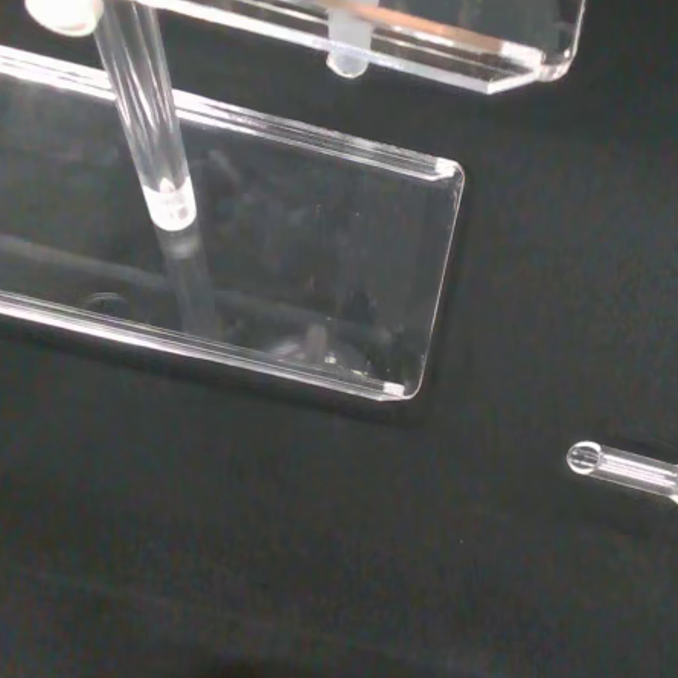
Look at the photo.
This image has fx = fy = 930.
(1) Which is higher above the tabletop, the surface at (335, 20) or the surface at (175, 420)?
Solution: It's the surface at (335, 20).
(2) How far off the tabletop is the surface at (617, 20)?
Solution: It's 0 mm up.
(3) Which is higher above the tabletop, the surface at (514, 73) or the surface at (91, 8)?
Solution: The surface at (514, 73) is higher.
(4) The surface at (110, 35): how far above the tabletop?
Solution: Its height is 118 mm.
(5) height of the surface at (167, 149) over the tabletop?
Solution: Its height is 57 mm.
